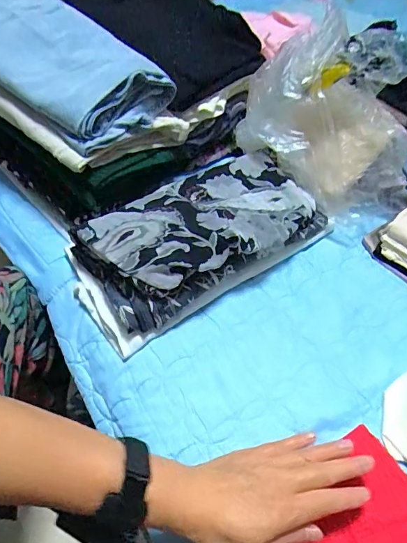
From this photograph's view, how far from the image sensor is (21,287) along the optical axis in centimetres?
57.6

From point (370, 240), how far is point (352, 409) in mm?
271

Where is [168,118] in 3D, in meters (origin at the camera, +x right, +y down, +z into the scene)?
(-0.048, -0.209, 0.579)

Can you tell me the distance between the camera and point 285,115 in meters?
0.59

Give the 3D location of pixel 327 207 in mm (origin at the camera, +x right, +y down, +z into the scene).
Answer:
(186, -96, 638)

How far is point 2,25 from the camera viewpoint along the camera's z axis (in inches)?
22.33

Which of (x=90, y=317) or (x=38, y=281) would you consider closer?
(x=90, y=317)

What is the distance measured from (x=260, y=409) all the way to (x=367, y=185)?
37.5cm

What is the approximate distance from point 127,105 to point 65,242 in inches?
8.15

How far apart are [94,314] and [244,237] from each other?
215 millimetres

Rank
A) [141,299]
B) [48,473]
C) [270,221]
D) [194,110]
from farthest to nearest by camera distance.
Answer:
[194,110] → [270,221] → [141,299] → [48,473]

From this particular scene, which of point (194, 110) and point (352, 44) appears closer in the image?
point (352, 44)

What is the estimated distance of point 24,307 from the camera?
56.9 centimetres

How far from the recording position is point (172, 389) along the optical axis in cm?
48.6

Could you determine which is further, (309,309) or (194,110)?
(194,110)

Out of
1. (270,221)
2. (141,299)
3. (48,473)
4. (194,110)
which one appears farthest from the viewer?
(194,110)

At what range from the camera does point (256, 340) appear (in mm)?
536

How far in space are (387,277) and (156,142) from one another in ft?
1.25

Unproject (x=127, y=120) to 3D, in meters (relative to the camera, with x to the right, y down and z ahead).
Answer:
(-0.098, -0.194, 0.542)

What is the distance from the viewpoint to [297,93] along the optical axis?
57.3 centimetres

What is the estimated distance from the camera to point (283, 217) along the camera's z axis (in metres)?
0.57

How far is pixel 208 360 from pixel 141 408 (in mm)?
97

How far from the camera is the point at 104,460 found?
1.056ft
